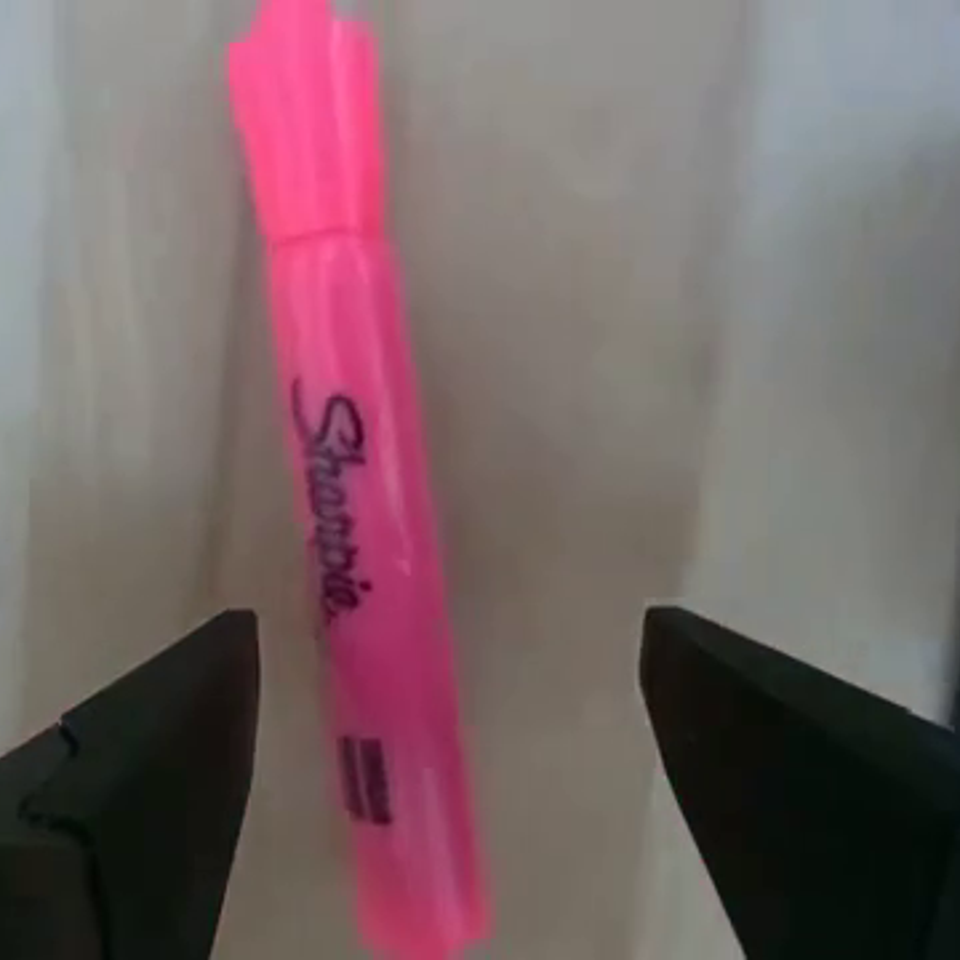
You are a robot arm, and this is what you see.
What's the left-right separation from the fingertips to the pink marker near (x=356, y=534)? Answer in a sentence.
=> Laterally, the pink marker near (x=356, y=534) lies away from the gripper tips by 11 millimetres left.
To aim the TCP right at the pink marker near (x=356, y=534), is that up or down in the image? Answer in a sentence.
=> Judging by the wrist camera, the tool tip reaches alignment with the pink marker near (x=356, y=534) by moving up.
